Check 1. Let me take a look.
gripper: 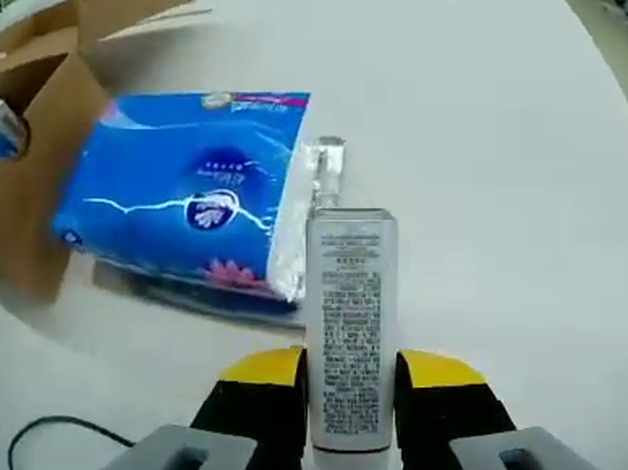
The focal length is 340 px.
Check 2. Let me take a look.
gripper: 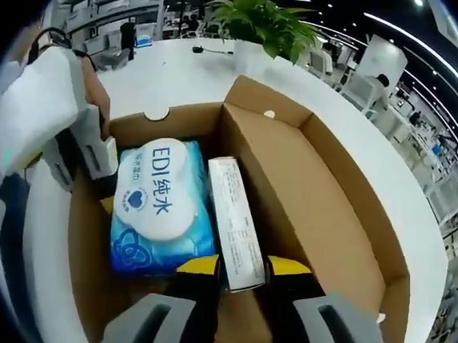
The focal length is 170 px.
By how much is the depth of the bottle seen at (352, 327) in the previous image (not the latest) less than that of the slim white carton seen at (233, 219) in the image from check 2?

24 mm.

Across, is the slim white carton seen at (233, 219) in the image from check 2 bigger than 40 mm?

No.

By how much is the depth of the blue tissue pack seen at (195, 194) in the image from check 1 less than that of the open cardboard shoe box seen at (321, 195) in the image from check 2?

21 mm.

